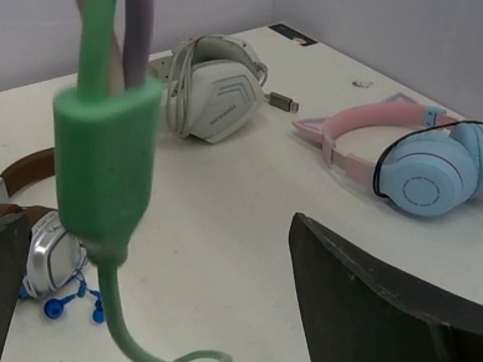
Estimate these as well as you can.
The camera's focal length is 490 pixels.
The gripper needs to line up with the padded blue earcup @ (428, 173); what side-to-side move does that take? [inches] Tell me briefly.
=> 9.6 in to the right, approximately.
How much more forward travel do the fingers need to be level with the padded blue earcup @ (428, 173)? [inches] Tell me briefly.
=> Something like 8.4 in.
